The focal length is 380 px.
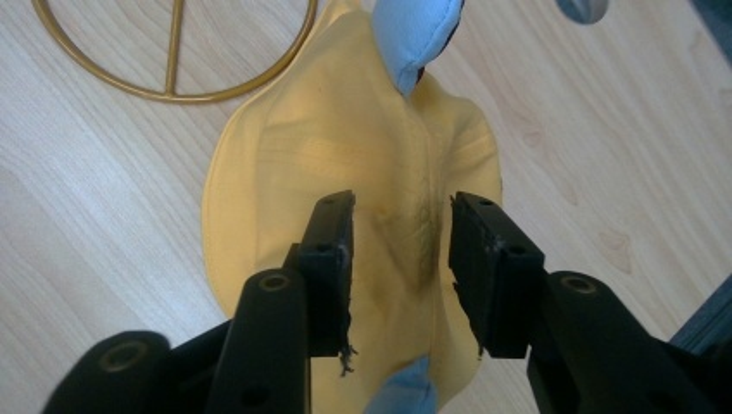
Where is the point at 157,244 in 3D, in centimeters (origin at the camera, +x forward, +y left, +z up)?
(21.4, 11.9, -2.2)

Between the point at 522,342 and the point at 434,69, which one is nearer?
the point at 522,342

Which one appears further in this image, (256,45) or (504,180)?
(504,180)

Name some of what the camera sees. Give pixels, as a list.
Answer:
- hat [277,188]

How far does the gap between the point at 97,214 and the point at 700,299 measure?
16.67 inches

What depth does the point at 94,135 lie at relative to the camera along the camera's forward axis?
0.211 metres

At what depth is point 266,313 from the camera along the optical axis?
6.2 cm

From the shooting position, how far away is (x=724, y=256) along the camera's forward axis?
29.7 centimetres

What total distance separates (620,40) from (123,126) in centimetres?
35.5

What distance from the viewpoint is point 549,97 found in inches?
10.74

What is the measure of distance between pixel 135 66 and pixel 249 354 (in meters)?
0.226

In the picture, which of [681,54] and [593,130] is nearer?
[593,130]

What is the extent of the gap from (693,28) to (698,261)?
0.188 meters

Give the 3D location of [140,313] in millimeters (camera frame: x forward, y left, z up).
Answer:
(210, 126, -60)

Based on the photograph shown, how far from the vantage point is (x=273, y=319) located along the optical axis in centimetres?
6.0

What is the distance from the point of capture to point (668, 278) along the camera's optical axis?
0.285m

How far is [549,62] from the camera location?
274mm

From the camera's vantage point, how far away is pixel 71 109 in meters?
0.209
